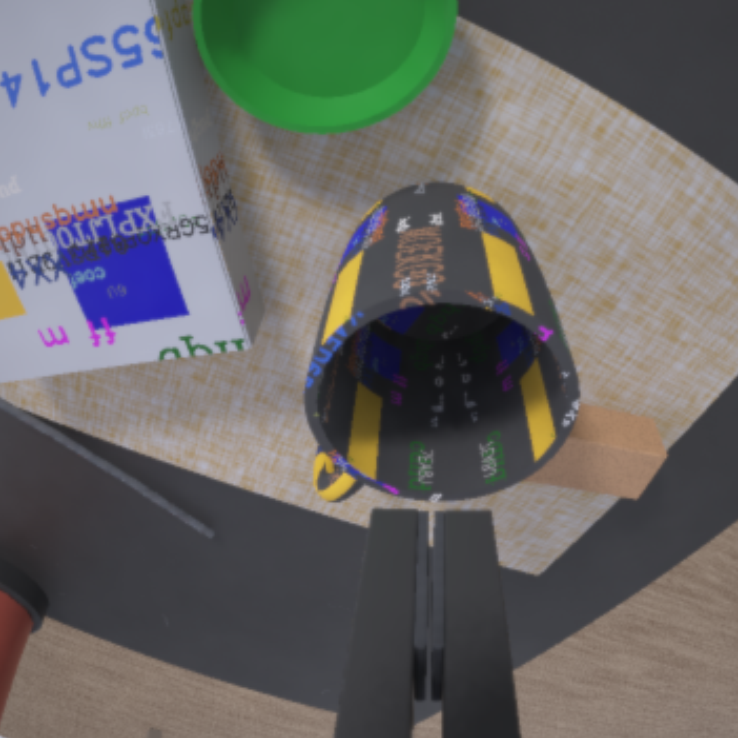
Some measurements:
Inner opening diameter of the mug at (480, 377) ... 0.065 metres
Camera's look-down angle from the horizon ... 52°
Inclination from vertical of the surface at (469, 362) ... 4°
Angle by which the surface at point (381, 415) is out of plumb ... 1°
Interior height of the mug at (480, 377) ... 0.075 metres
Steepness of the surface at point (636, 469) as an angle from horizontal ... 0°
